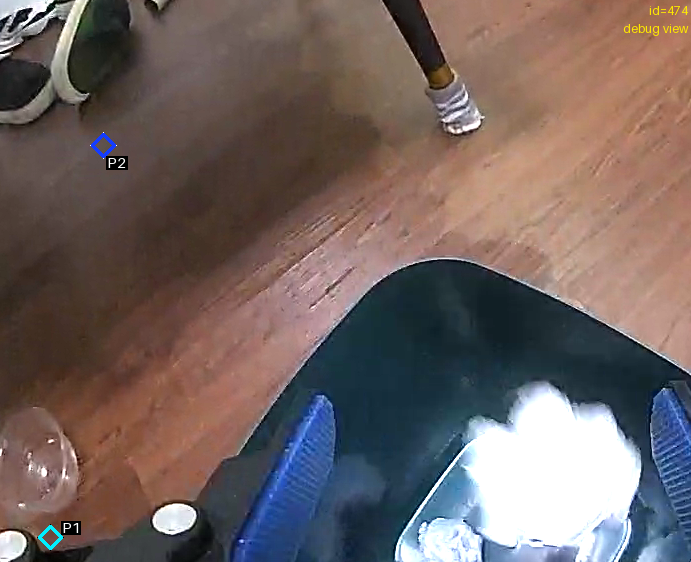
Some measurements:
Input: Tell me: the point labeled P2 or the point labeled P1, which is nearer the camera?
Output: The point labeled P1.
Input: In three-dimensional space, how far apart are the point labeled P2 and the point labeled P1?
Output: Roughly 61.9 centimetres.
